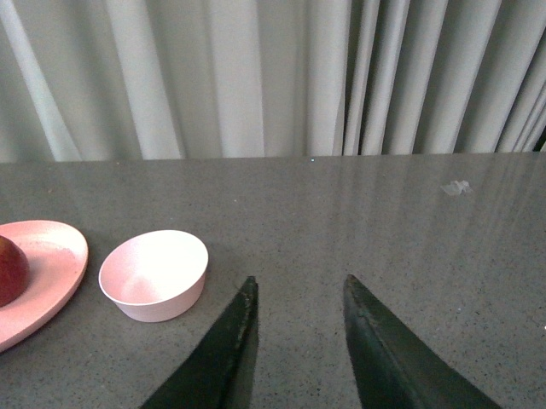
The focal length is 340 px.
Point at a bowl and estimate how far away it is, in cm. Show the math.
Location: (152, 276)
Endpoints: (121, 309), (194, 236)
Size in the image = sqrt((194 - 121)^2 + (309 - 236)^2) = 103 px
Actual size: about 11.8 cm
Distance = focal length * actual size / size in the image = 340 * 11.8 / 103 = 39.0 cm
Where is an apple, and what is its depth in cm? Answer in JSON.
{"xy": [14, 263], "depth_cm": 38.1}
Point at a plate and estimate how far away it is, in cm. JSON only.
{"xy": [55, 250], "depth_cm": 45.9}
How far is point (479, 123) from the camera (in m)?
0.692
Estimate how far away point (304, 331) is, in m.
0.357
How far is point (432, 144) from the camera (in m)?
0.715
